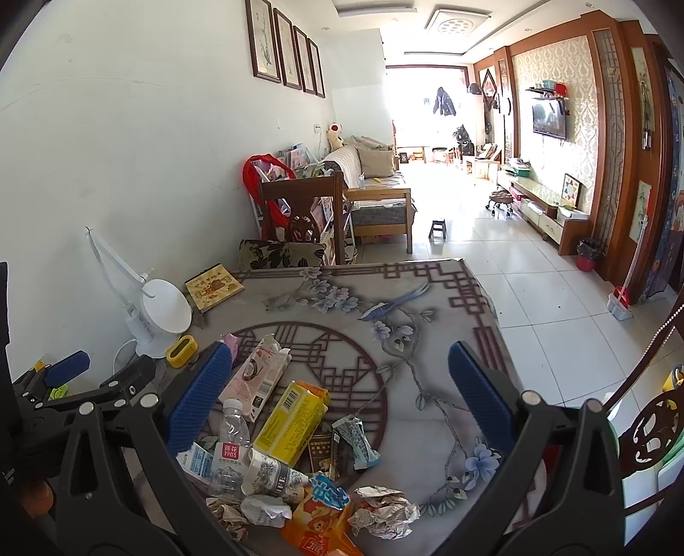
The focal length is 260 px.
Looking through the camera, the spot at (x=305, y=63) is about 2.01 m away.
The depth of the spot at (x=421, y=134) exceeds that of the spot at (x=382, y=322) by 3.86 m.
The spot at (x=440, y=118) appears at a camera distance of 4.17 m.
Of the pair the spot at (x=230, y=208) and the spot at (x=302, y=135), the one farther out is the spot at (x=302, y=135).
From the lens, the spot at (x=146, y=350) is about 0.52 m away.
